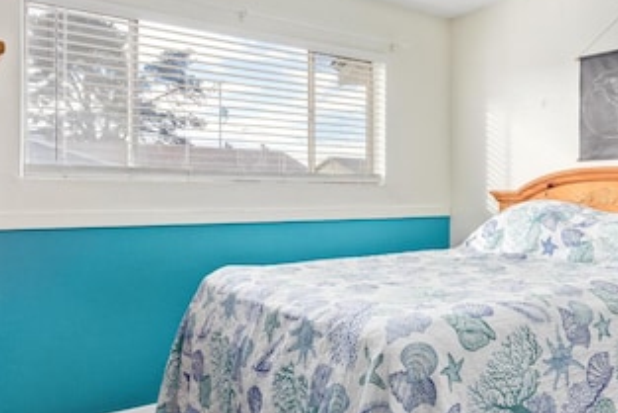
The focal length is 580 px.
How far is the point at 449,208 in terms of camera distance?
4209 mm

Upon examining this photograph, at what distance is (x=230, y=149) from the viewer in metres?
3.44

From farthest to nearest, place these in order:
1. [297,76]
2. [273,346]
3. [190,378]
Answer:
[297,76] → [190,378] → [273,346]

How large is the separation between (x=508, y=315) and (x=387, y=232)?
234 cm

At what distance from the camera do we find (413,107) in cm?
405

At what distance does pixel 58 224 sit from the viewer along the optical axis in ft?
9.85

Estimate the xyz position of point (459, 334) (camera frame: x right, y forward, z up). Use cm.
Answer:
(40, 148, -34)

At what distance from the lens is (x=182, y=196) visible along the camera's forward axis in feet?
10.8

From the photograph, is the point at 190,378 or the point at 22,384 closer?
the point at 190,378

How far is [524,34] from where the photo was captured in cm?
361

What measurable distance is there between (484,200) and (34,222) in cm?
259

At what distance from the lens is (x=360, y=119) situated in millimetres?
3900

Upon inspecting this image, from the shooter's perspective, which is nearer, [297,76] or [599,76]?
[599,76]

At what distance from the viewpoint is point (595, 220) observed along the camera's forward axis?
8.66 feet

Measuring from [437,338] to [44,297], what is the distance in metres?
2.15

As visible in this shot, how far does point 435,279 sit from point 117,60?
197 cm

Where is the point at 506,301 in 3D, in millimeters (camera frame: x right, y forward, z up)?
(603, 1698, -291)

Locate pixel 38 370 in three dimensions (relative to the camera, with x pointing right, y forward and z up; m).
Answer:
(-1.18, 2.98, -0.75)

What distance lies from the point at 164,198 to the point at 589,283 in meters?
2.19

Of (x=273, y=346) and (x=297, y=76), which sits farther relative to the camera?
(x=297, y=76)

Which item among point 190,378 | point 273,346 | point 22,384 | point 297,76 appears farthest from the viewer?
point 297,76

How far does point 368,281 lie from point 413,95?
7.15 ft

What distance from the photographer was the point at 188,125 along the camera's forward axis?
3328mm
